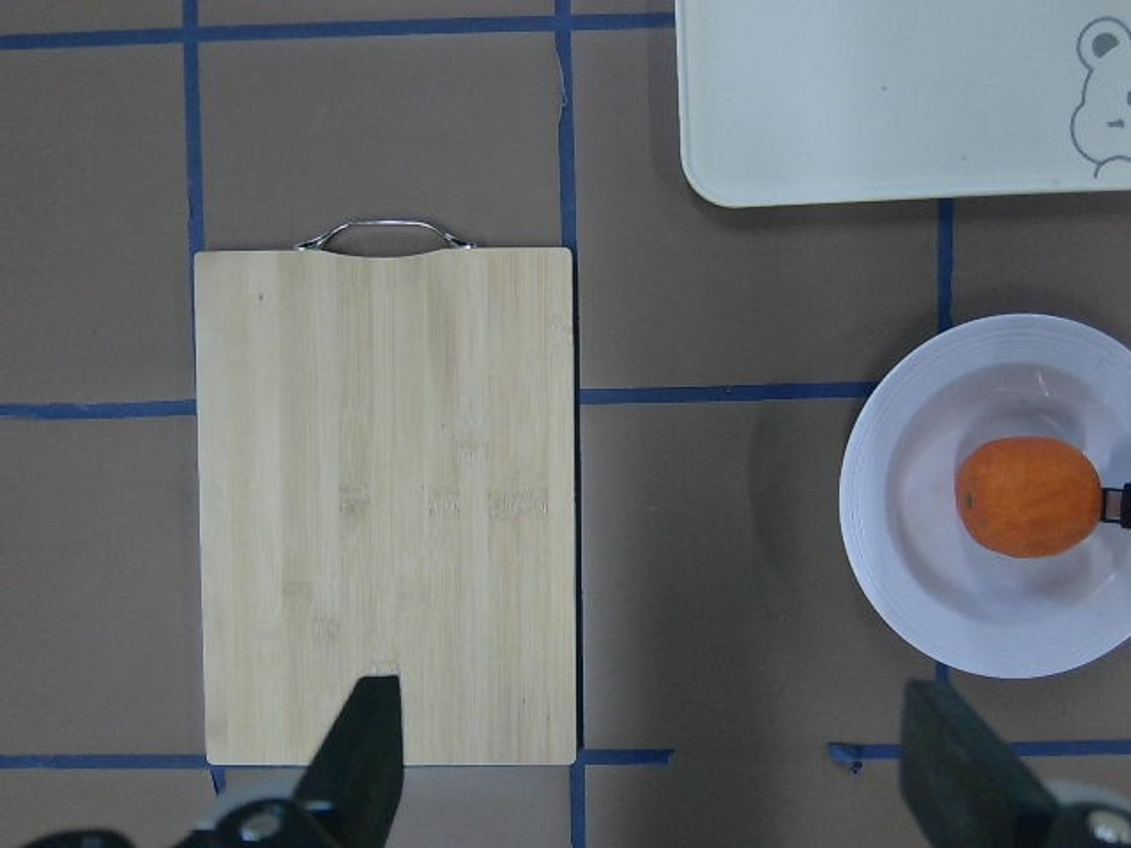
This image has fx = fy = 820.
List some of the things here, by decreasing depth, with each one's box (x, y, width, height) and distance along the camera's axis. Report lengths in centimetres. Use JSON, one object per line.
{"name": "wooden cutting board", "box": [196, 249, 380, 516], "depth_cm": 52.5}
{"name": "white tray", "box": [677, 0, 454, 207], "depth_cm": 51.8}
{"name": "white plate", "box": [839, 314, 292, 364], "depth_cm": 51.1}
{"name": "orange fruit", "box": [954, 436, 149, 122], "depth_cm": 46.3}

